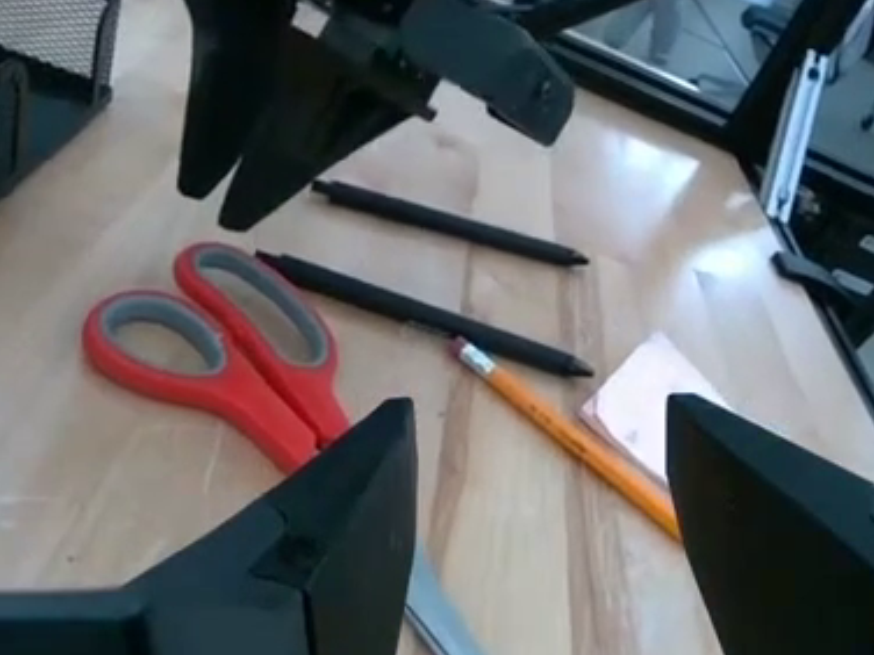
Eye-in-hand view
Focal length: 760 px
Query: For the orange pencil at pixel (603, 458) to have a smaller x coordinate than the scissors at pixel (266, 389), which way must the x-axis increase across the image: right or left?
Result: left
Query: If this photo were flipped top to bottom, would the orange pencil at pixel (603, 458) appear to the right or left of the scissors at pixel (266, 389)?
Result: right
